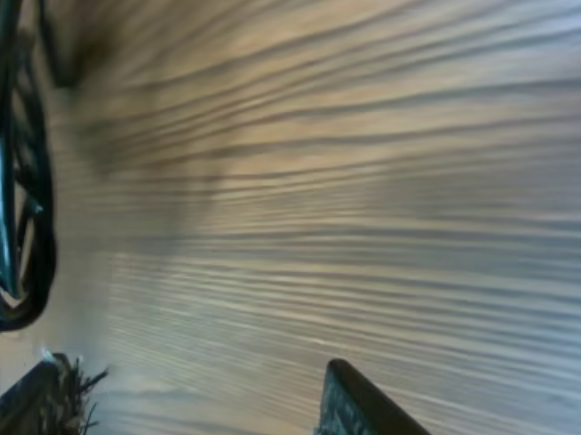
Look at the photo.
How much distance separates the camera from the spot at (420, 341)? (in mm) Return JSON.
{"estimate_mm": 172}
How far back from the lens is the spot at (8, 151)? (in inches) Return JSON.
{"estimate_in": 5.5}
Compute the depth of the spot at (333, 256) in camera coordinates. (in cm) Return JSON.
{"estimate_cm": 18.1}
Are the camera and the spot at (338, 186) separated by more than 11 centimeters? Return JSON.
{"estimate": true}
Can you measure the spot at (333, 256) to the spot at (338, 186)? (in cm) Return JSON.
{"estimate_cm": 2.6}
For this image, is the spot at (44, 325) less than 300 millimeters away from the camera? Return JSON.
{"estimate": false}
